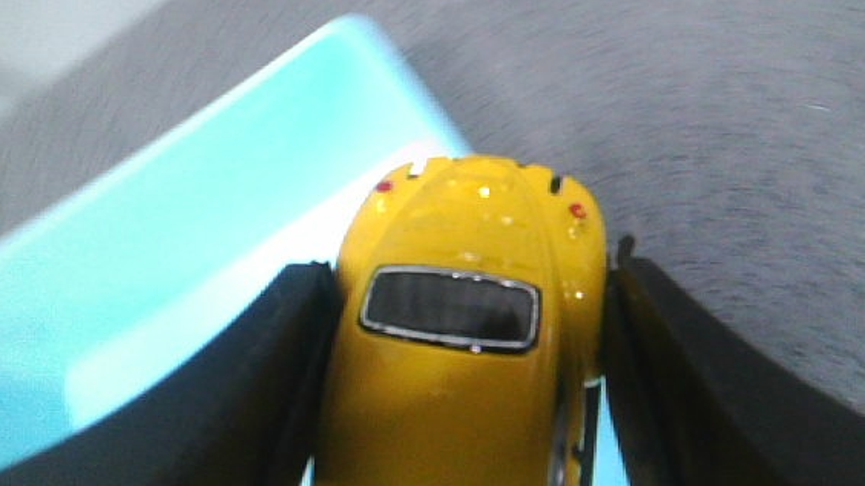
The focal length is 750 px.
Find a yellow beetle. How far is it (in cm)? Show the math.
Position in the image: (473, 265)
Endpoints: (336, 339), (598, 370)
Apparent span = √((598 − 336)² + (370 − 339)²) = 264 px
Actual span ≈ 4.0 cm
Distance = focal length × actual span ÷ apparent span = 750 × 4.0 ÷ 264 = 11.4 cm
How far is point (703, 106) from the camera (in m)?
0.35
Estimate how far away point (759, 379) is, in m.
0.08
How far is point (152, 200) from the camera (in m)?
0.31
